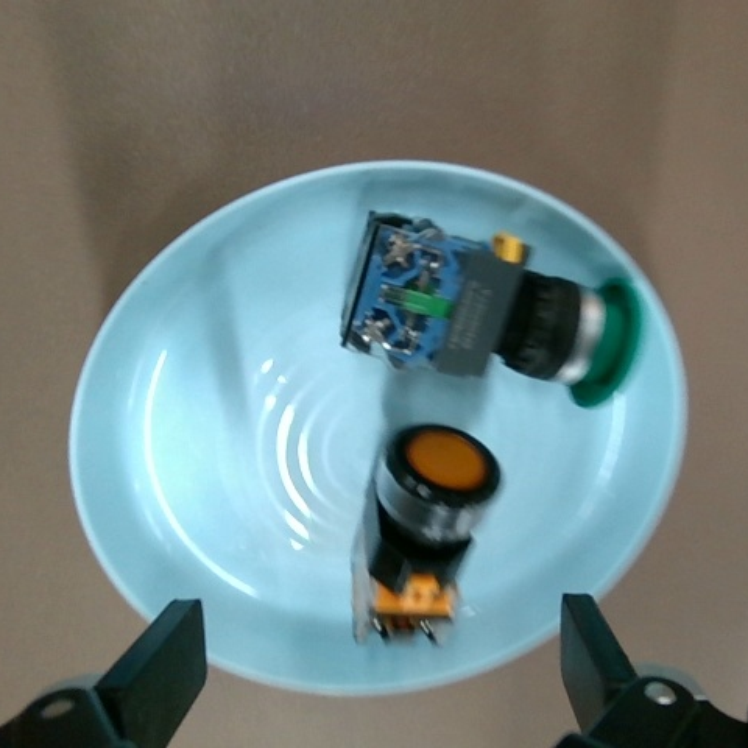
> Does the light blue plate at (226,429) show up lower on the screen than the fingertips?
No
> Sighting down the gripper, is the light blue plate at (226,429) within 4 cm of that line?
No
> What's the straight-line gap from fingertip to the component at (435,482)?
3.7 cm
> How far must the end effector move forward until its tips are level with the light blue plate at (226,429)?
2.8 cm
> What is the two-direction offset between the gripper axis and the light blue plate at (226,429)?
Left by 5.1 cm / up by 4.5 cm
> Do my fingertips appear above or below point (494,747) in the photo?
Above
